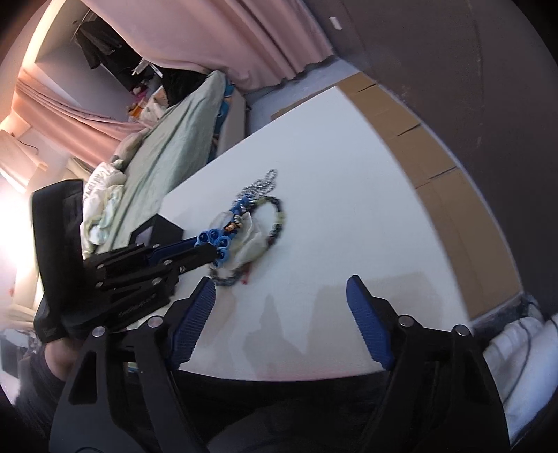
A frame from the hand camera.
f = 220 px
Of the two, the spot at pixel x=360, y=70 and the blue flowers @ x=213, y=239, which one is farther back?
My answer is the spot at pixel x=360, y=70.
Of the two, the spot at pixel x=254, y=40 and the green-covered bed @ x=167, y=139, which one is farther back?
My answer is the spot at pixel x=254, y=40.
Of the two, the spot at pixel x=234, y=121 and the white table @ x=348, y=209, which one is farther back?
My answer is the spot at pixel x=234, y=121.
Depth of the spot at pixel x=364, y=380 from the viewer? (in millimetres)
109 mm.
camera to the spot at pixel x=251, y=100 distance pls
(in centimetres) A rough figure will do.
Depth: 157 cm.
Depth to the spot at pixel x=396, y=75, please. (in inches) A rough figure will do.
I'd say 25 in.
